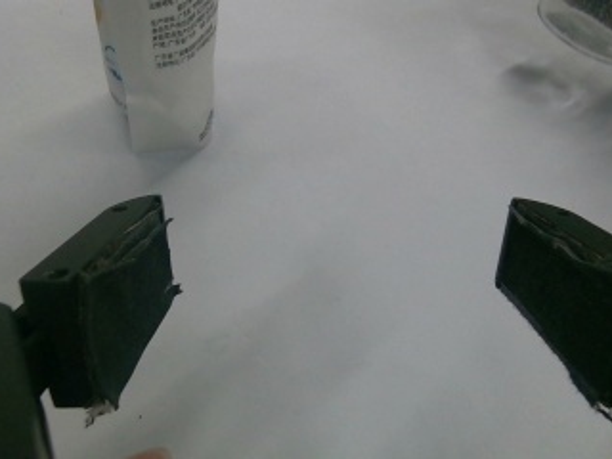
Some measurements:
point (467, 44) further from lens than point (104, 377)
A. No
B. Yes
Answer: B
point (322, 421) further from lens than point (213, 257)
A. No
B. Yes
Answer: A
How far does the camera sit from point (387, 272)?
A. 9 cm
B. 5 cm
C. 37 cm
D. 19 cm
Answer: D
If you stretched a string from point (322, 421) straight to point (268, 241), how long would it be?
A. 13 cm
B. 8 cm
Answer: B
